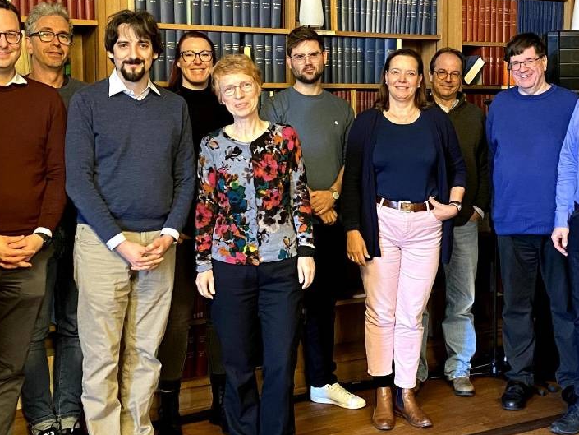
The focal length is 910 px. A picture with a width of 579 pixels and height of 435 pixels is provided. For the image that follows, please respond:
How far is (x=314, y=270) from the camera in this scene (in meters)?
3.24

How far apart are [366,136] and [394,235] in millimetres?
403

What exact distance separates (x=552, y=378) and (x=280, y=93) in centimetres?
183

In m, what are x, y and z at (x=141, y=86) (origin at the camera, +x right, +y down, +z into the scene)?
(-0.49, -0.44, 3.04)

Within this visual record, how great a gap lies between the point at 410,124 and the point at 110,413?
154cm

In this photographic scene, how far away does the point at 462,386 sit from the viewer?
4.11 m

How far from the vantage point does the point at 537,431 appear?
3664mm

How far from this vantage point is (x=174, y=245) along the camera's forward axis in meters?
3.14

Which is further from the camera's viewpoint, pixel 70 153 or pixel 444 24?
pixel 444 24

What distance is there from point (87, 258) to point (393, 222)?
1.20 m

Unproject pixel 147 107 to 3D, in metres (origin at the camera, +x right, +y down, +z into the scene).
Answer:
(-0.47, -0.37, 3.03)

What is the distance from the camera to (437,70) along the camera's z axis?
13.1ft

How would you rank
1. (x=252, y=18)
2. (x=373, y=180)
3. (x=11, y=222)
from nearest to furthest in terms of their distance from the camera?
(x=11, y=222)
(x=373, y=180)
(x=252, y=18)

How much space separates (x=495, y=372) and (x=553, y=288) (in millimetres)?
764

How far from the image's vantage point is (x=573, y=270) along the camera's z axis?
3.56 metres

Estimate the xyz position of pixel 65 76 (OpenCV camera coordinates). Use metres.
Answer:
(-0.92, -0.58, 3.75)

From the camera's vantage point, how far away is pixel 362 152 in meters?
3.55

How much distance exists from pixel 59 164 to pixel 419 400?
194cm

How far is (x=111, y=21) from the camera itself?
3010mm

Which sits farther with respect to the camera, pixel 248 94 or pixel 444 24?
pixel 444 24

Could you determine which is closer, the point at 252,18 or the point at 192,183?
the point at 192,183

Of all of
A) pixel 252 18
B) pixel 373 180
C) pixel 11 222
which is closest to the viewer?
pixel 11 222

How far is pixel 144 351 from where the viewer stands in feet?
10.4
